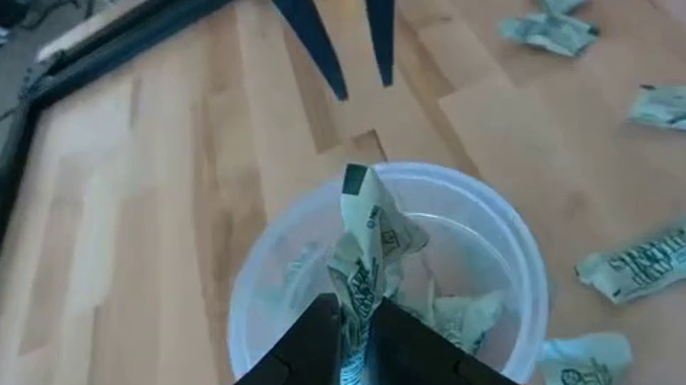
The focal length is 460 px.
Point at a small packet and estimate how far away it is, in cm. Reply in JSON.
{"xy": [628, 272], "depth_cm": 19.4}
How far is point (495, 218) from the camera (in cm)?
14.8
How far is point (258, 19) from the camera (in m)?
0.448
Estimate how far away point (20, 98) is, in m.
0.553
